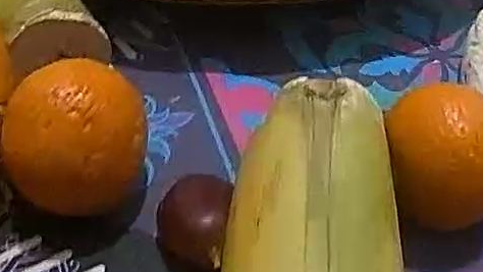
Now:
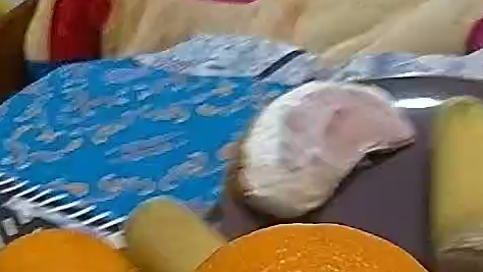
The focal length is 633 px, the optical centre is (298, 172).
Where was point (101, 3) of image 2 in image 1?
out of view
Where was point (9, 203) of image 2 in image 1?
out of view
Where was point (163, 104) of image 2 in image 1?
out of view
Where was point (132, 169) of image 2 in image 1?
out of view
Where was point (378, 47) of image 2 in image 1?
out of view
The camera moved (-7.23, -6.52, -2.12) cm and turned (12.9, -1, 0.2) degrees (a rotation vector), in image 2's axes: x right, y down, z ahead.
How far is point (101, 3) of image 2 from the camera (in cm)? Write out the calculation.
In image 1: out of view, so can't triangulate
Estimated depth ≈ 69.8 cm
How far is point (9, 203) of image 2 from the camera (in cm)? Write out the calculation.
In image 1: out of view, so can't triangulate
Estimated depth ≈ 30.1 cm
